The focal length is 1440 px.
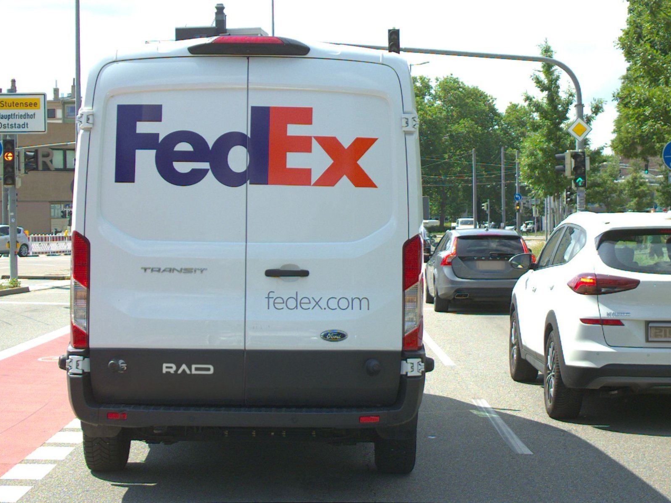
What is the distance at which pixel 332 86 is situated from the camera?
7654 mm

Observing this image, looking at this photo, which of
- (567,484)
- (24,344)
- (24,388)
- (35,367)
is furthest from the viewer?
(24,344)

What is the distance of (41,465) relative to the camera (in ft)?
30.0

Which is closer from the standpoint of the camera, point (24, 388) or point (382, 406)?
point (382, 406)

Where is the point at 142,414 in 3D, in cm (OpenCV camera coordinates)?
(-102, 86, 759)

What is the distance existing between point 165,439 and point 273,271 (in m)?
1.52

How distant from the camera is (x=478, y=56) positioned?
33.1 m

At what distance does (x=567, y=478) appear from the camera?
882 cm

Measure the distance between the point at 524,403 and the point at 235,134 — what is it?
5.71m

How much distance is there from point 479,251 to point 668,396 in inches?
541

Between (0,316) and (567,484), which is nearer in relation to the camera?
(567,484)

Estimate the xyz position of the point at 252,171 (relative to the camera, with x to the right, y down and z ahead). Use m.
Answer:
(-0.44, -0.42, 7.61)

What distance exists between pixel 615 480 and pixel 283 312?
257cm

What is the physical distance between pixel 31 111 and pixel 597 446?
25.7m

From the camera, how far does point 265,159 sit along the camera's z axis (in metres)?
7.60

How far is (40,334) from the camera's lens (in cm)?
1924

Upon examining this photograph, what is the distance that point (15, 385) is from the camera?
13.2 m

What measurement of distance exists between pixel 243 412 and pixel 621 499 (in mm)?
2233

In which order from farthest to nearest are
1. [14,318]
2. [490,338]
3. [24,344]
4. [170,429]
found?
1. [14,318]
2. [490,338]
3. [24,344]
4. [170,429]

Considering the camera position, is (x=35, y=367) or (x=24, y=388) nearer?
(x=24, y=388)

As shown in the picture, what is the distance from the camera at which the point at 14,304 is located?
2498cm

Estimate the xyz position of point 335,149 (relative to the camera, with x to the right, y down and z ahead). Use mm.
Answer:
(-1, -537, 7643)

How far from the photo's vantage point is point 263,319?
7.55m
